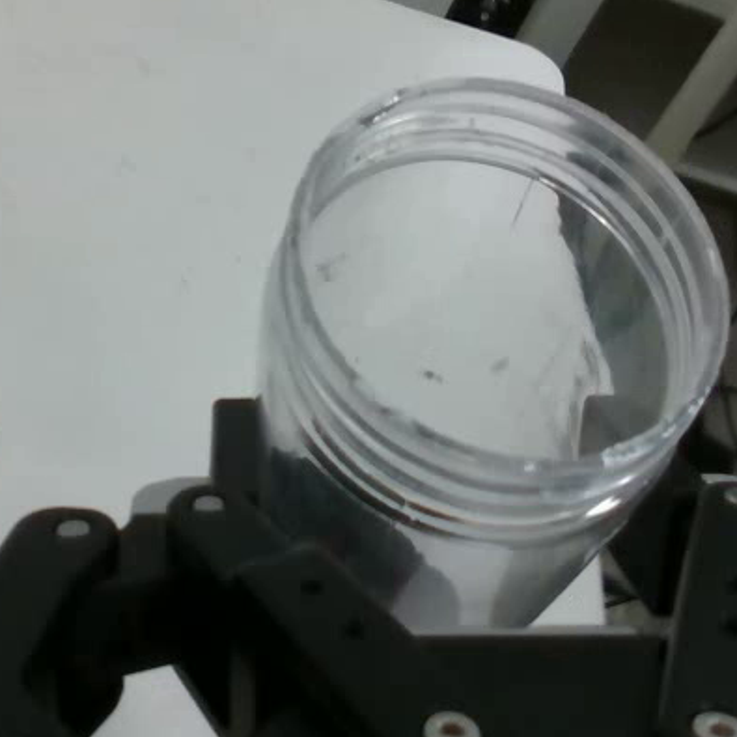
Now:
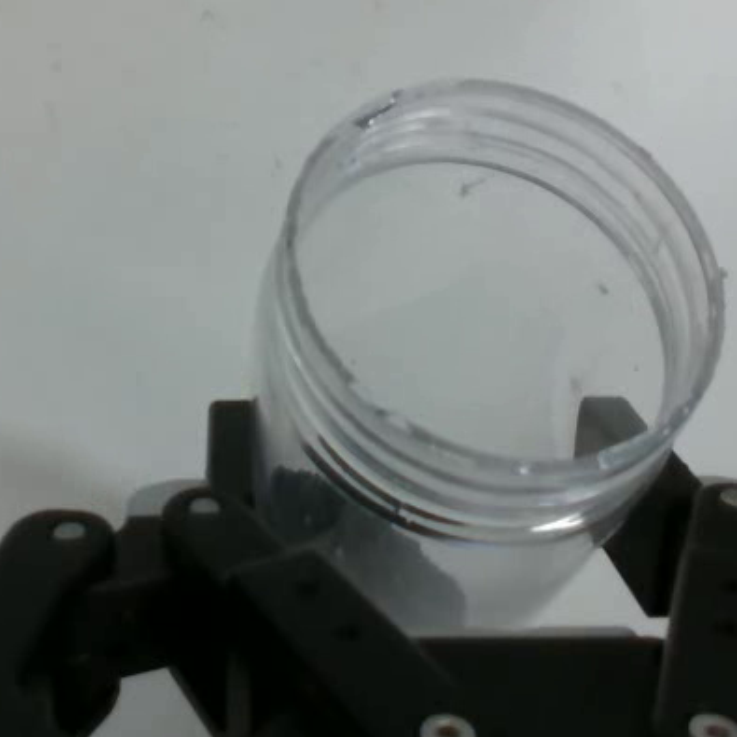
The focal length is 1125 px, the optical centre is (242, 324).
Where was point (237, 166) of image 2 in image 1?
[156, 284]
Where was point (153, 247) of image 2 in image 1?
[95, 347]
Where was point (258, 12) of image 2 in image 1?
[166, 162]
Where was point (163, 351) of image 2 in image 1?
[107, 426]
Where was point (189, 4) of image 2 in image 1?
[112, 157]
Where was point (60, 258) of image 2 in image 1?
[25, 358]
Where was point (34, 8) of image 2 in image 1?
out of view
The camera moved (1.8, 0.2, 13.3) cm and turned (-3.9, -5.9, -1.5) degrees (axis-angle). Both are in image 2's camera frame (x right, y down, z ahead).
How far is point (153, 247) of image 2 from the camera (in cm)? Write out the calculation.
Same point in image 1: (95, 347)
Lens distortion: small
With the camera's turn undone = (95, 347) rotated by (3.9, 5.9, 1.5) degrees = (212, 268)
Disparity in x = 212 - 153 = 59 px
Pixels from centre = 212 - 242 = -30 px
Depth = (focal length * move right - pixels from centre * move ahead) / disparity = (1125 * 1.8 - (-30) * 13.3) / 59 = (2025 - (-399)) / 59 = 2424 / 59 = 41.1 cm
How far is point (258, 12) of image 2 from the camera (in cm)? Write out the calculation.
Same point in image 1: (166, 162)
Lens distortion: small
With the camera's turn undone = (166, 162) rotated by (3.9, 5.9, 1.5) degrees = (287, 83)
Disparity in y = 83 - 12 = 71 px
Pixels from centre = 83 - 324 = -241 px
Depth = (focal length * move down - pixels from centre * move ahead) / disparity = (1125 * 0.2 - (-241) * 13.3) / 71 = (225 - (-3205.3)) / 71 = 3430.3 / 71 = 48.3 cm
